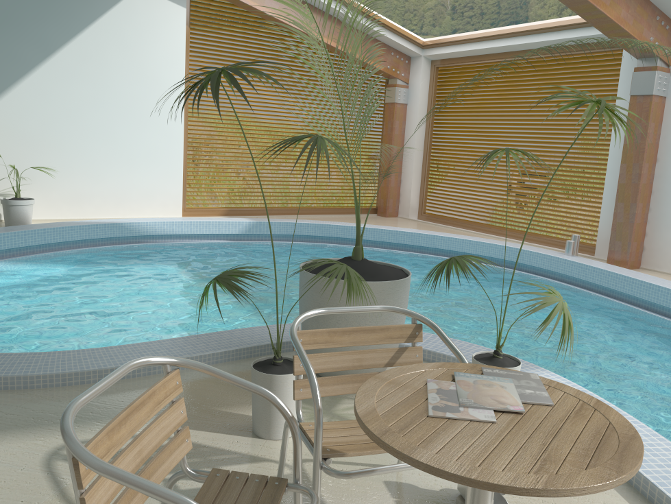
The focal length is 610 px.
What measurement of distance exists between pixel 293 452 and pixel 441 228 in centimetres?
929

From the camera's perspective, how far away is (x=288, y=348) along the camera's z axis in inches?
157

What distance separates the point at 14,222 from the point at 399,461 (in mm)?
7172

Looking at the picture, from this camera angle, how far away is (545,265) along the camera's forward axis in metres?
8.22

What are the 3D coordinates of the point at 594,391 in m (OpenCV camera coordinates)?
(1.84, 1.00, 4.34)

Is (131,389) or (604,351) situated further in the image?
(604,351)

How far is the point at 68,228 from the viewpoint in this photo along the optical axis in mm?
7998

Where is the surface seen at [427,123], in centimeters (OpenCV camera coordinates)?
(175, -244, 1155)

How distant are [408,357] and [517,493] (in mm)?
1219

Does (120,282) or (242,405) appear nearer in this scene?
(242,405)

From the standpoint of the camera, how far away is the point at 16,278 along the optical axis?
6441mm

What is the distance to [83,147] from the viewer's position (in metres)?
8.89

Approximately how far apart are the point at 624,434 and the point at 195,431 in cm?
197

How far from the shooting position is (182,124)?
31.6 ft

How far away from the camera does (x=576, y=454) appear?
136cm

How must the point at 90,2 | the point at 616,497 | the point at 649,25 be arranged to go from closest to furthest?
the point at 616,497 < the point at 649,25 < the point at 90,2

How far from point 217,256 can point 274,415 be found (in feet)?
18.7

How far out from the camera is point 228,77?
2.37m

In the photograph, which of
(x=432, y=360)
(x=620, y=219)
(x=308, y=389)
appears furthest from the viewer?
(x=620, y=219)

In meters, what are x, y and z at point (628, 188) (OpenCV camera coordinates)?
(3.74, -0.81, 7.76)

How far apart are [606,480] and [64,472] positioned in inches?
81.6

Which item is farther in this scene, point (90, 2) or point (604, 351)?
point (90, 2)

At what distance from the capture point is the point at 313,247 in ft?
31.1
